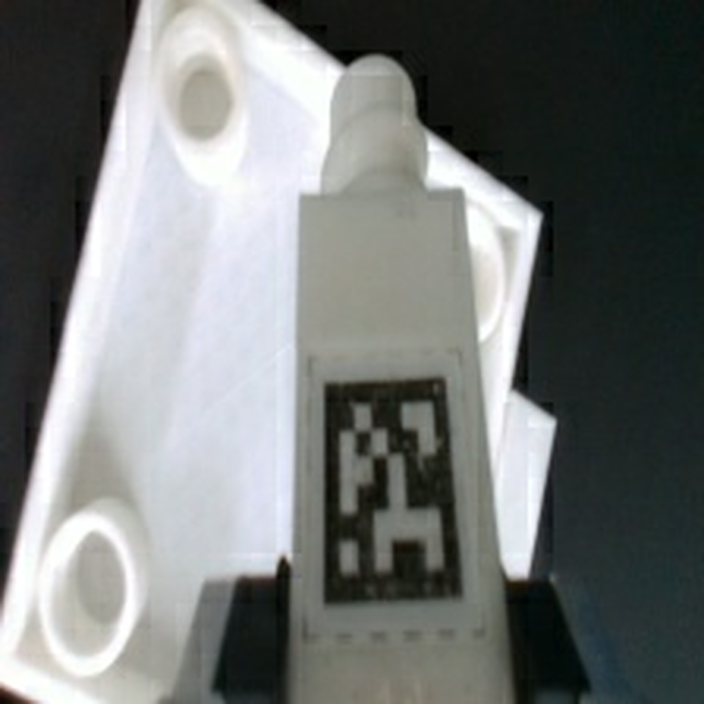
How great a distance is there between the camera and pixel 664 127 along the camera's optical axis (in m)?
0.259

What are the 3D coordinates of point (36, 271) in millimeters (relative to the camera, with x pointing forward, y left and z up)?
(203, 131, 17)

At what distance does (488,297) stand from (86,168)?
0.175m

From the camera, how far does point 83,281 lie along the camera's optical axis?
18.2 cm

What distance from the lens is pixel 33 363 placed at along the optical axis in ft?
0.660

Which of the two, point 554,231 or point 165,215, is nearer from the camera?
point 165,215

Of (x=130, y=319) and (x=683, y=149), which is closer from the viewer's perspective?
(x=130, y=319)

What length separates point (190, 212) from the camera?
0.697 feet

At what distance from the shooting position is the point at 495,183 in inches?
9.06

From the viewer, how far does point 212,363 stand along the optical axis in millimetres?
211

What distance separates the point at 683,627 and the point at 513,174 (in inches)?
6.12

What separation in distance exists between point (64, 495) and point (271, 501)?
3.17 inches

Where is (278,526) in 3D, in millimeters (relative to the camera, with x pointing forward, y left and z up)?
(212, 34, -43)

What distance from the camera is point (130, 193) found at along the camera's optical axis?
20.5 centimetres

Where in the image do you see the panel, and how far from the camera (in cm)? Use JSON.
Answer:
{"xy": [174, 315], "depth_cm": 21.0}

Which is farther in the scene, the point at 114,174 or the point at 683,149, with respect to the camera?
the point at 683,149

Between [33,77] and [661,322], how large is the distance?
299 millimetres

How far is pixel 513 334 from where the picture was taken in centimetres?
23.3

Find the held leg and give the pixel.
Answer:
(394, 347)
